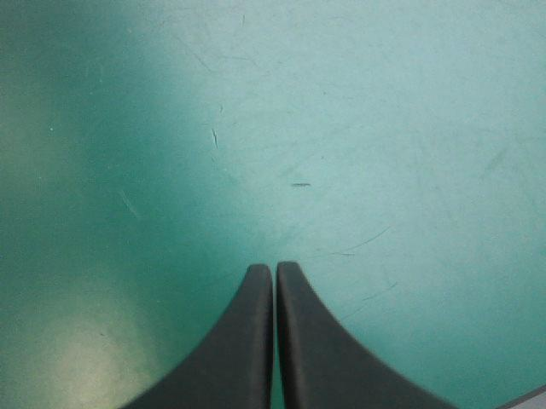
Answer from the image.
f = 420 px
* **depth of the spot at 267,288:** 10 centimeters.
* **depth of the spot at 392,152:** 21 centimeters.
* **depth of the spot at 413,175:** 20 centimeters.
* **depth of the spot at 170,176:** 21 centimeters.
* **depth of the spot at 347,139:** 21 centimeters.
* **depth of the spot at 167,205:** 20 centimeters.
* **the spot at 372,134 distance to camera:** 21 centimeters.
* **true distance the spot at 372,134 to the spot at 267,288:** 13 centimeters.
